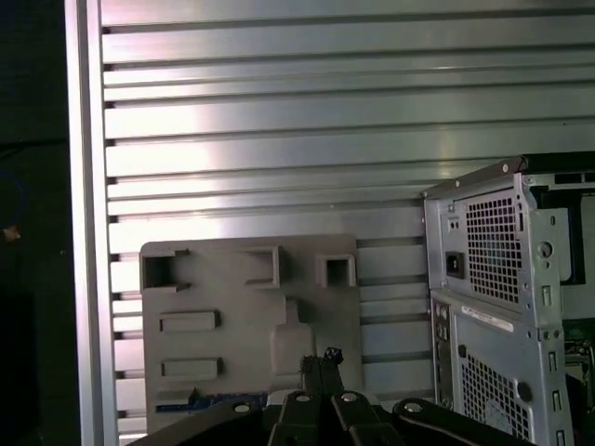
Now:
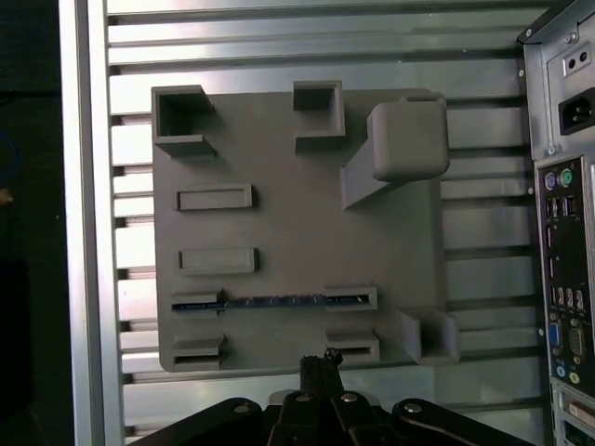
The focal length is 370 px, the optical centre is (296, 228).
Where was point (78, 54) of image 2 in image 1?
[85, 206]
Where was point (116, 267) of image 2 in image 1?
[115, 370]
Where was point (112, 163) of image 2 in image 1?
[112, 291]
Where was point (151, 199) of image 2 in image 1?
[141, 319]
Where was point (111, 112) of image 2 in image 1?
[110, 252]
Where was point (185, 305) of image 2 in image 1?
[165, 406]
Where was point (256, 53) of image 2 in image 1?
[220, 206]
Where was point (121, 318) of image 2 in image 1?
[118, 408]
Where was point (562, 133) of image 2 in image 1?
[447, 274]
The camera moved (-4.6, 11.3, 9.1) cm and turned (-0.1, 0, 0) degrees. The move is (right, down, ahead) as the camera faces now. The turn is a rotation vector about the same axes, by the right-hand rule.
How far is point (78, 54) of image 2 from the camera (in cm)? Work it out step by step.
In image 1: (85, 206)
Lens distortion: small
Without the rotation = (85, 206) rotated by (0.1, 0, 0) degrees = (85, 205)
Disparity in y = 205 − 54 = 151 px
Pixels from centre = 205 − 228 = -23 px
Depth = (focal length × move down − pixels from centre × move ahead) ÷ disparity = (370 × 11.3 − (-23) × 9.1) ÷ 151 = (4181 − (-209.3)) ÷ 151 = 4390.3 ÷ 151 = 29.1 cm
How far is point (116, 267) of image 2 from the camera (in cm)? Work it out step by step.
In image 1: (115, 370)
Lens distortion: small
Without the rotation = (115, 370) rotated by (0.1, 0, 0) degrees = (115, 369)
Disparity in y = 369 − 267 = 102 px
Pixels from centre = 369 − 228 = 141 px
Depth = (focal length × move down − pixels from centre × move ahead) ÷ disparity = (370 × 11.3 − 141 × 9.1) ÷ 102 = (4181 − 1283.1) ÷ 102 = 2897.9 ÷ 102 = 28.4 cm
